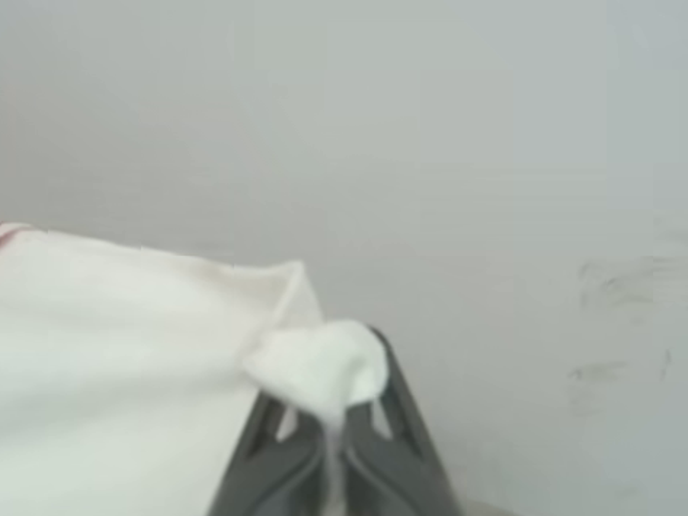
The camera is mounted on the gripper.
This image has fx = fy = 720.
> which is deeper the spot at pixel (538, 258) or the spot at pixel (553, 39)
(A) the spot at pixel (538, 258) (B) the spot at pixel (553, 39)
A
> Quick one: depth of the spot at pixel (349, 297)?
(A) 17.7 centimetres (B) 55.9 centimetres (C) 10.0 centimetres (D) 31.5 centimetres
B
> The spot at pixel (268, 45) — depth?
(A) 44.5 centimetres (B) 30.4 centimetres (C) 20.7 centimetres
A
> The spot at pixel (566, 345) vs the spot at pixel (358, 119): is the first one farther from the camera?
(A) No (B) Yes
B
> At what distance from the camera does the spot at pixel (181, 103) appear?
(A) 85.7 centimetres (B) 25.4 centimetres (C) 157.5 centimetres (D) 46.6 centimetres
D
> Calculate the distance from the spot at pixel (566, 345) to the spot at pixel (268, 45).
(A) 33.6 centimetres (B) 61.3 centimetres
A
> Please compute the straight-line distance between the spot at pixel (553, 39) and the spot at pixel (538, 258).
(A) 16.2 centimetres (B) 8.0 centimetres
A
